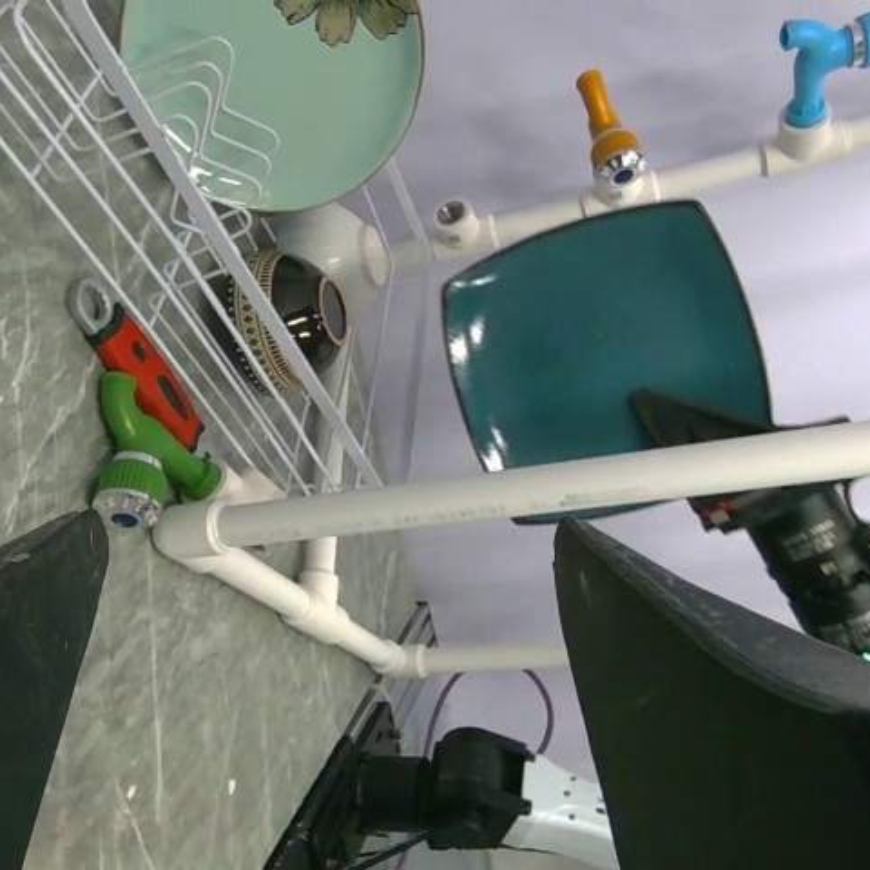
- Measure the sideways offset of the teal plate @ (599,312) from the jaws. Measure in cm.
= right by 15.6
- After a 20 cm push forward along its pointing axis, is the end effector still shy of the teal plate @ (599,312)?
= yes
